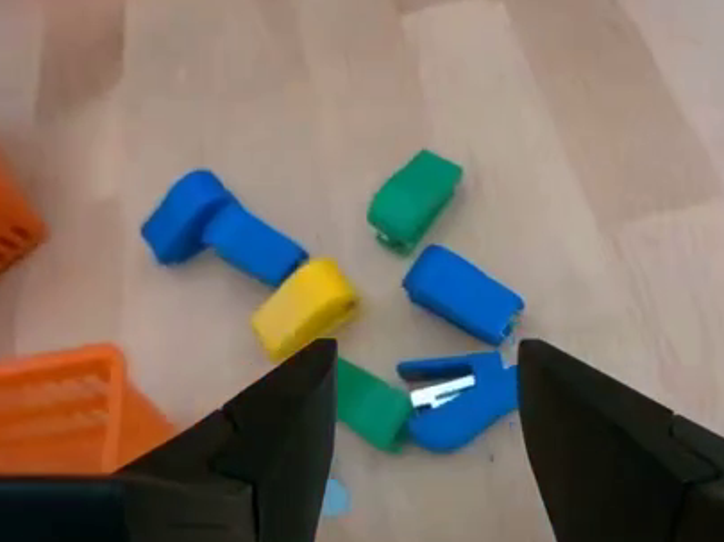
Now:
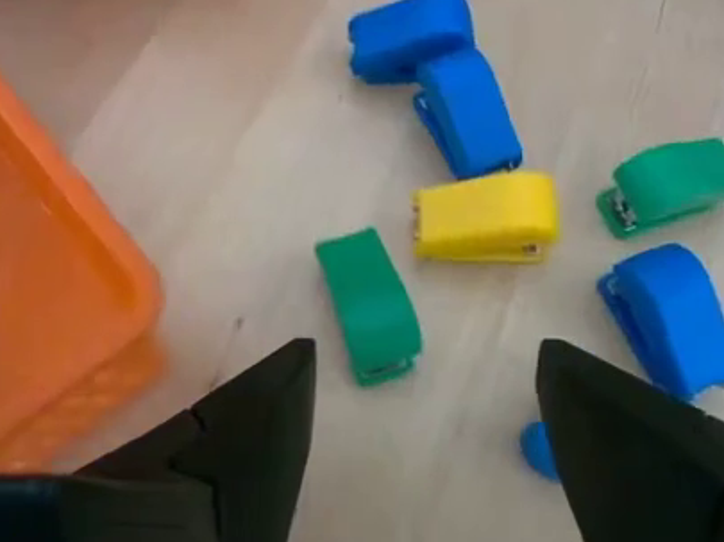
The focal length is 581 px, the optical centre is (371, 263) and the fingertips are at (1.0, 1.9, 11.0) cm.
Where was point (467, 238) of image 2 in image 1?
[299, 329]
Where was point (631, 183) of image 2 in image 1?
[384, 221]
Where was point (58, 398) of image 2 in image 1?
out of view
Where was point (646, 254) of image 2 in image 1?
[418, 263]
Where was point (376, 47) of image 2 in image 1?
[167, 239]
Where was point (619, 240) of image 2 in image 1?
[406, 257]
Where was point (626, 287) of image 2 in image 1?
[417, 295]
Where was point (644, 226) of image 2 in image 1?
[414, 239]
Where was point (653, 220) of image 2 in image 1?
[415, 233]
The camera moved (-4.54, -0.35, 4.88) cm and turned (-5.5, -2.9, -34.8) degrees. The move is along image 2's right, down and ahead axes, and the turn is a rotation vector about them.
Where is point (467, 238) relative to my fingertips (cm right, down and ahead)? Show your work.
In image 1: (299, 329)
Lens distortion: small
Without the rotation = (299, 329) rotated by (5.5, 2.9, 34.8) degrees = (319, 232)
Parallax in x = 319 - 467 = -148 px
Pixels from centre = 319 - 371 = -52 px
Depth = (focal length * move right - pixels from centre * move ahead) / parallax = (581 * (-4.54) - (-52) * 4.88) / (-148) = (-2637.74 - (-253.76)) / (-148) = -2383.98 / (-148) = 16.1 cm
Right of the camera = (x - centre x) * depth / focal length = (467 - 371) * 16.1 / 581 = 2.7 cm
Down from the camera = (y - centre y) * depth / focal length = (238 - 263) * 16.1 / 581 = -0.7 cm
Offset = (right, down, depth) - fingertips = (2.7, -0.7, 16.1) - (1.0, 1.9, 11.0) = (1.7, -2.6, 5.1) cm
Between the fingers? no
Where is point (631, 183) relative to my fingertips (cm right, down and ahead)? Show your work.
In image 1: (384, 221)
Lens distortion: small
Without the rotation = (384, 221) rotated by (5.5, 2.9, 34.8) degrees = (451, 191)
Parallax in x = 451 - 631 = -180 px
Pixels from centre = 451 - 371 = 80 px
Depth = (focal length * move right - pixels from centre * move ahead) / parallax = (581 * (-4.54) - 80 * 4.88) / (-180) = (-2637.74 - 390.4) / (-180) = -3028.14 / (-180) = 16.8 cm
Right of the camera = (x - centre x) * depth / focal length = (631 - 371) * 16.8 / 581 = 7.5 cm
Down from the camera = (y - centre y) * depth / focal length = (183 - 263) * 16.8 / 581 = -2.3 cm
Offset = (right, down, depth) - fingertips = (7.5, -2.3, 16.8) - (1.0, 1.9, 11.0) = (6.5, -4.2, 5.8) cm
Between the fingers? no
